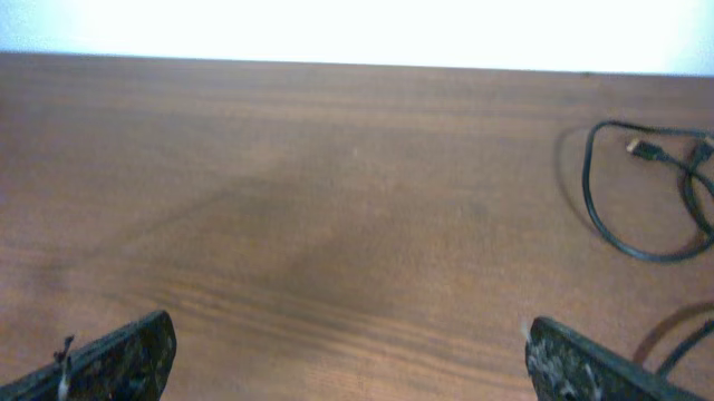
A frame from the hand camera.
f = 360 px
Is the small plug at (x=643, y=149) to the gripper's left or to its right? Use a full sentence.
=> In this image, the small plug at (x=643, y=149) sits on the gripper's right.
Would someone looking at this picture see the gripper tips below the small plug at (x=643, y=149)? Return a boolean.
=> True.
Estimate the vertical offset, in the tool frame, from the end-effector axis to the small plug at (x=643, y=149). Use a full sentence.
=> In the gripper's own frame, the vertical correction needed to align with the small plug at (x=643, y=149) is 38 mm down.
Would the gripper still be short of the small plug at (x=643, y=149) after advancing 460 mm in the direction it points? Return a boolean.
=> False
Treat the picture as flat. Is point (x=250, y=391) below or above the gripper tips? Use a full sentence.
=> Point (x=250, y=391) appears below the gripper tips in the picture.
